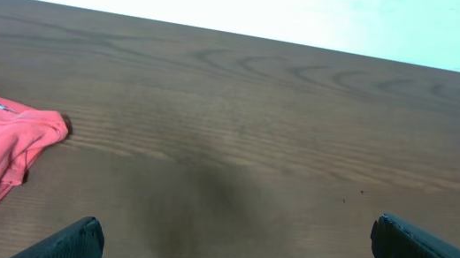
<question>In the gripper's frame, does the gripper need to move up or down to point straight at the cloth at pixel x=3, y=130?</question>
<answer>Down.</answer>
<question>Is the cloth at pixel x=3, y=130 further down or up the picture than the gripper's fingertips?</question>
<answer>Up.</answer>
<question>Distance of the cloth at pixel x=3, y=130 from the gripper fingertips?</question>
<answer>16 inches.</answer>
